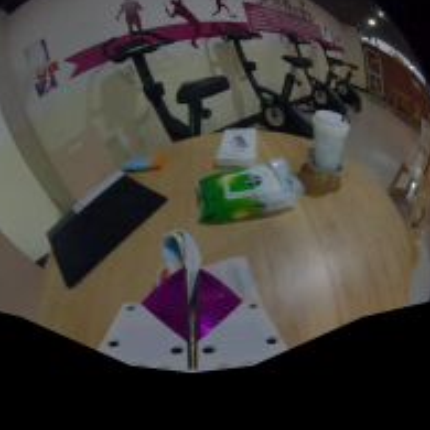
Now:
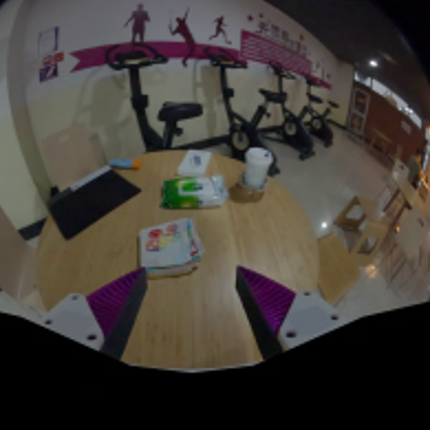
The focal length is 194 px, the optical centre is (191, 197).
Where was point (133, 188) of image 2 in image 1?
[156, 198]
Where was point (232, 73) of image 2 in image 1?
[247, 47]
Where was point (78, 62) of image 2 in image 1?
[76, 67]
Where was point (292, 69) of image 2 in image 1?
[304, 36]
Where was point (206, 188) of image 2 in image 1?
[266, 182]
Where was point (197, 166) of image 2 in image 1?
[242, 149]
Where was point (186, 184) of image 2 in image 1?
[234, 179]
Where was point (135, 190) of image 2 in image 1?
[159, 200]
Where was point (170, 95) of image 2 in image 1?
[188, 80]
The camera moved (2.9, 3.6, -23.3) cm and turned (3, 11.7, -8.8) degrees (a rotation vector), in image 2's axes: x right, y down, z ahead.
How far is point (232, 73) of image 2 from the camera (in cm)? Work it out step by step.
Same point in image 1: (247, 47)
Lens distortion: too large to triangulate
Depth by eye ≈ 227.3 cm
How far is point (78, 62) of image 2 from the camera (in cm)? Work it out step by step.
Same point in image 1: (76, 67)
Lens distortion: too large to triangulate
Depth by eye ≈ 123.0 cm
